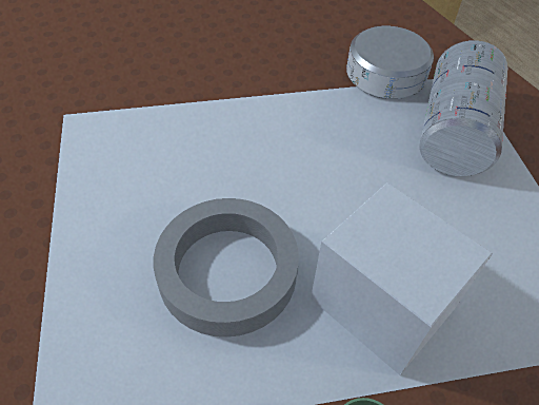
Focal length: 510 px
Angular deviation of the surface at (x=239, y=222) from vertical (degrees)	0
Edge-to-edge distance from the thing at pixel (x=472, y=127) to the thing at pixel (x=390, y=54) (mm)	5
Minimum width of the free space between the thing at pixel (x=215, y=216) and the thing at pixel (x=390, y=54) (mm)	194
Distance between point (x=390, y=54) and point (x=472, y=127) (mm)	141
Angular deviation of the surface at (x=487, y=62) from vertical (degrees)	77
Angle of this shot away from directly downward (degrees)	38
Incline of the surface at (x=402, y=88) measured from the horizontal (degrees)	90
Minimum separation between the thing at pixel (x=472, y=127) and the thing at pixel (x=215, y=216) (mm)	145
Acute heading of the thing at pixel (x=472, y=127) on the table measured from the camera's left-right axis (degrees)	71
